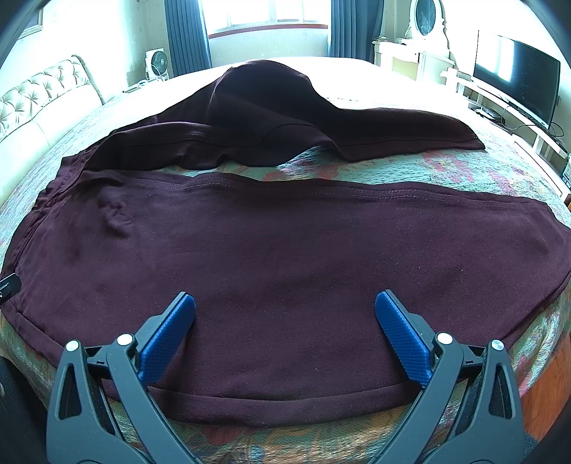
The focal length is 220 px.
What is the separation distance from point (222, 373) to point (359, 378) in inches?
2.68

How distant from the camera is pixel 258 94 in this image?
193mm

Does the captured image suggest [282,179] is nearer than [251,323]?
No

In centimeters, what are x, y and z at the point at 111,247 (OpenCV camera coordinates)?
(-15.7, 1.5, 14.6)

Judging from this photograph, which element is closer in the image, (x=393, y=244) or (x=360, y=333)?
(x=360, y=333)

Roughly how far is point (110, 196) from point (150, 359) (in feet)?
0.69

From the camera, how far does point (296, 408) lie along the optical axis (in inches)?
2.94

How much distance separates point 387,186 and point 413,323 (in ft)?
0.43

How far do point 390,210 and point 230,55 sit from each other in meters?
3.39

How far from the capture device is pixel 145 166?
21.4 centimetres

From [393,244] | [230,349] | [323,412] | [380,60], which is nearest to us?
[323,412]

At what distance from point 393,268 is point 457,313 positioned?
0.06 m

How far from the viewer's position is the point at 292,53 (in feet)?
7.59

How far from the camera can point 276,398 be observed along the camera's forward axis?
0.261 ft

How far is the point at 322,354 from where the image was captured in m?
0.10

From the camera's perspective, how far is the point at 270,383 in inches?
3.36

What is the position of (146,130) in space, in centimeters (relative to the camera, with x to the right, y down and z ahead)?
(-16.6, -11.7, 19.6)

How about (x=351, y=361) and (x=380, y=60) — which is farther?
(x=380, y=60)

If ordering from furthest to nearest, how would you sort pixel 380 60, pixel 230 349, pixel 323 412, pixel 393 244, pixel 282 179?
1. pixel 380 60
2. pixel 282 179
3. pixel 393 244
4. pixel 230 349
5. pixel 323 412

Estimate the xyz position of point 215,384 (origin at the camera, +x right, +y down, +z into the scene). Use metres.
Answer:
(-0.036, 0.076, 0.084)

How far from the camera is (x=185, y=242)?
0.15 metres

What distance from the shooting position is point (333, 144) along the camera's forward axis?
0.672 feet

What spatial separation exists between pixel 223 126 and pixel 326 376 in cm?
23.7
